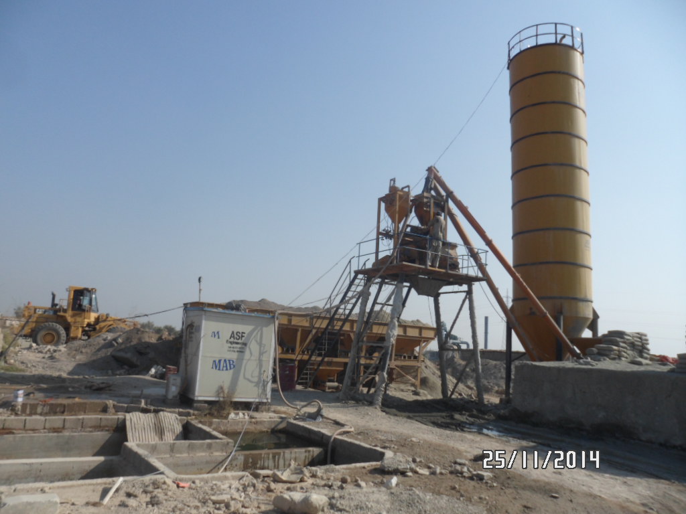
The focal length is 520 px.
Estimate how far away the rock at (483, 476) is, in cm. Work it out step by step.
Endpoints: (472, 474), (492, 478)
True size ≈ 25.5 cm
Size in pixels = √((492 − 472)² + (478 − 474)²) = 20 px
Distance = focal length × true size ÷ size in pixels = 520 × 25.5 ÷ 20 = 663.0 cm
